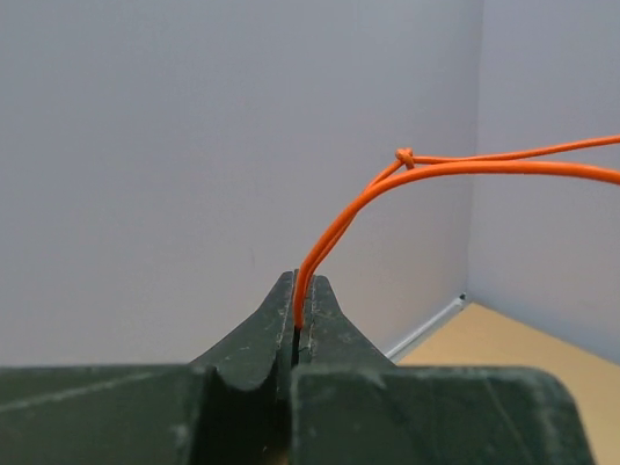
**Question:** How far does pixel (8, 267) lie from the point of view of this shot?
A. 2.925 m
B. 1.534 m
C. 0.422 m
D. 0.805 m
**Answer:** C.

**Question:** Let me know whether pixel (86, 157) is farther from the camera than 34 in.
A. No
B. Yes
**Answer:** A.

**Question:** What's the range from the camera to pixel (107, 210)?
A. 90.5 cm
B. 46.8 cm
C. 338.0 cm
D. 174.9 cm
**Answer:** B.

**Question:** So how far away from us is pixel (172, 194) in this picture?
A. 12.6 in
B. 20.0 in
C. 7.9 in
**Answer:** B.

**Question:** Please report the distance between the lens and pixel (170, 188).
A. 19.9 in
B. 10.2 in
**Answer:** A.

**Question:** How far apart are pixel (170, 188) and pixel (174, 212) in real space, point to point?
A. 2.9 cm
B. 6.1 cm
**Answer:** A.

